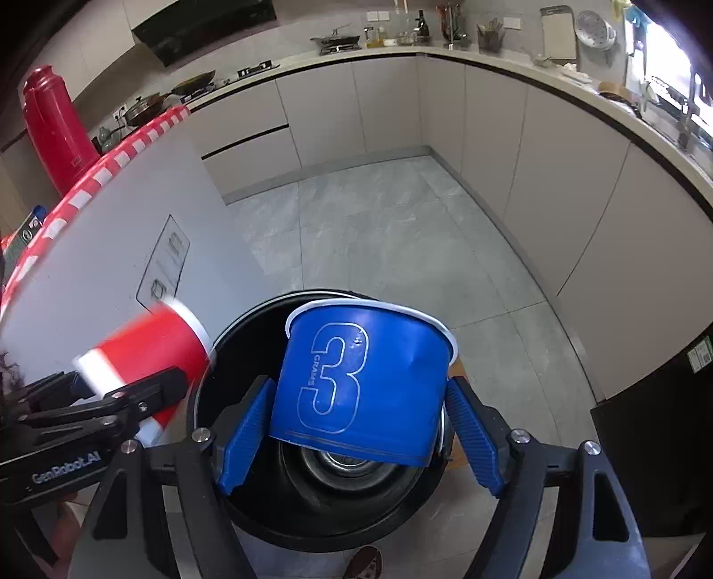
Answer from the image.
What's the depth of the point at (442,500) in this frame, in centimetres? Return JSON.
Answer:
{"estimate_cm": 63.9}
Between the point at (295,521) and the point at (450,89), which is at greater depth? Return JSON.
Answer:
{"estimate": "point at (450,89)"}
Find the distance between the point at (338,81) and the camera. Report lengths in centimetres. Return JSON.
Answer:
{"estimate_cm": 115.4}
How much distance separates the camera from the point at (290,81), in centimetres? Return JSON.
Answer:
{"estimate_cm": 109.7}
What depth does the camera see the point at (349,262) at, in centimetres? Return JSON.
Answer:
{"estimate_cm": 121.1}
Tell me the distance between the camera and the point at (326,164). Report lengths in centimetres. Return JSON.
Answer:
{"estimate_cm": 163.2}
